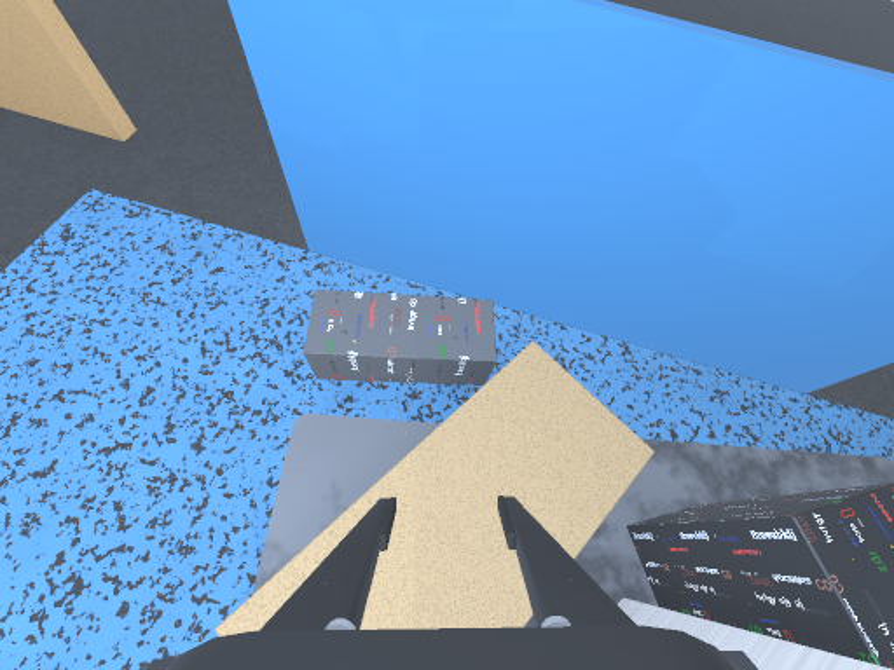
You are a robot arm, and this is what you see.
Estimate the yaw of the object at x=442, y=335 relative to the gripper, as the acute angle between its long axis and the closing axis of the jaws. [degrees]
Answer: ~1 degree
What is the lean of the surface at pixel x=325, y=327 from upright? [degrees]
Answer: ~90 degrees
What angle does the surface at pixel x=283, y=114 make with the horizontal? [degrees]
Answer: ~90 degrees
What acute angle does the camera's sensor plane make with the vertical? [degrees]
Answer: ~62 degrees
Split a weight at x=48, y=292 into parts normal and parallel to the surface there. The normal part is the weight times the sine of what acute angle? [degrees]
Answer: ~90 degrees
